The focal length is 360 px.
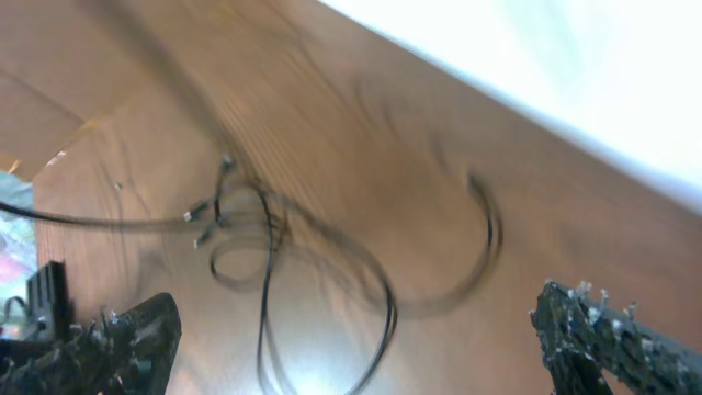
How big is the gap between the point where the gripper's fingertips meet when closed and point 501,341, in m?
0.324

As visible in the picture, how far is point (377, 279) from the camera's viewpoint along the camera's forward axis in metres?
0.435

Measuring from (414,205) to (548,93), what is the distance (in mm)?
200

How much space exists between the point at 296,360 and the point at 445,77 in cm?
44.8

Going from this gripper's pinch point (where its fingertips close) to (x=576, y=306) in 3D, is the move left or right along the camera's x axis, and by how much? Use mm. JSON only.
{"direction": "right", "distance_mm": 53}

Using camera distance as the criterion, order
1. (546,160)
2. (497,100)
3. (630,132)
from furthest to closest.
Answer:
1. (497,100)
2. (546,160)
3. (630,132)

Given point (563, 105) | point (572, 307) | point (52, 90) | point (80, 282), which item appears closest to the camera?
point (572, 307)

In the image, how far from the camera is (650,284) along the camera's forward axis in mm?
333

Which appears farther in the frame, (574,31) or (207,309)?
(207,309)

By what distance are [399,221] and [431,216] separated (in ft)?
0.134

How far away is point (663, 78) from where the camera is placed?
0.279 metres

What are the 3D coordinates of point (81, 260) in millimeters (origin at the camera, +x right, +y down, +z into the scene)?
(-504, 123, 667)

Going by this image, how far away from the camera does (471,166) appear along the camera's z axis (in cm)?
45.9

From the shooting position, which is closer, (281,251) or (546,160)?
(546,160)

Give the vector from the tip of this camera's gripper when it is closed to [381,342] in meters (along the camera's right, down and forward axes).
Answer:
(0.038, 0.130, 0.304)

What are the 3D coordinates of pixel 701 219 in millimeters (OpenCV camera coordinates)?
(342, 23, 341)

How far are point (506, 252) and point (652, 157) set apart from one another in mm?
164

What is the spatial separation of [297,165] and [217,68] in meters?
0.394

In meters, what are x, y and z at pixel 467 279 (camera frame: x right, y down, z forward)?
(0.134, 0.093, 0.396)

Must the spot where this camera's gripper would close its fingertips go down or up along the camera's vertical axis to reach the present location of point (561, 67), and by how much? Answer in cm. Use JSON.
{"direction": "up", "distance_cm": 16.4}

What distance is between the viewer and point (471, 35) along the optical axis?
43.4 cm

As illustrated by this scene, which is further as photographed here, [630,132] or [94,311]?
[94,311]

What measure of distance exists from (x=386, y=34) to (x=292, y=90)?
19.6cm

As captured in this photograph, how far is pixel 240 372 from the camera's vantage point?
44.4cm

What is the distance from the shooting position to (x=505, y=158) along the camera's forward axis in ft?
1.463

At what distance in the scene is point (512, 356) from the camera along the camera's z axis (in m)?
0.347

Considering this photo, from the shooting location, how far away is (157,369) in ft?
0.281
